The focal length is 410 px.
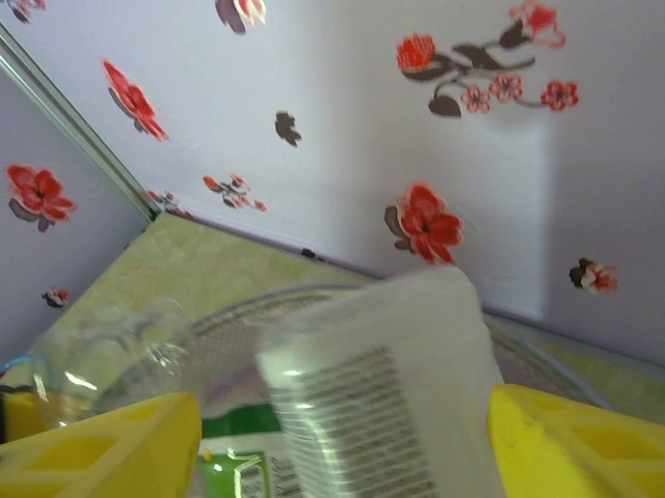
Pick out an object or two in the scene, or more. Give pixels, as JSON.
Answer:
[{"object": "plastic bottle", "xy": [384, 342]}]

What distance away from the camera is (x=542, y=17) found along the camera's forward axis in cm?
22.5

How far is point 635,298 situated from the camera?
1.124 feet

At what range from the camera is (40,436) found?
0.232 feet

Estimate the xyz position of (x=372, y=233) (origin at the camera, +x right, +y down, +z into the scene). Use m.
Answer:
(0.044, -0.019, 0.483)

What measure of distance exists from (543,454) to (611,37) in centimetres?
23.7

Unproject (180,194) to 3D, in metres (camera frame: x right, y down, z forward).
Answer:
(-0.271, -0.096, 0.704)

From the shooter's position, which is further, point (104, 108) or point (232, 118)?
point (104, 108)

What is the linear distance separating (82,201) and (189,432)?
2.559 feet

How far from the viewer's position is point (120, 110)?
22.83 inches

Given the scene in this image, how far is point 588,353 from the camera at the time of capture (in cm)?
40.3

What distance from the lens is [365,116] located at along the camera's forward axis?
1.146 ft

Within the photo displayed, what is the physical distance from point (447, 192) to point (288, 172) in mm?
195

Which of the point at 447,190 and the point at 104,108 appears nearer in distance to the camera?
the point at 447,190

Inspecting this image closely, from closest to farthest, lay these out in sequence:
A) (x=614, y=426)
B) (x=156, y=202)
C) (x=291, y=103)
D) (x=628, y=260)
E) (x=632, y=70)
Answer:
(x=614, y=426), (x=632, y=70), (x=628, y=260), (x=291, y=103), (x=156, y=202)

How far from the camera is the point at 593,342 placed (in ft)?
1.355

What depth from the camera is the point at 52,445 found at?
69 mm

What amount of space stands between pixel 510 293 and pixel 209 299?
0.412 metres
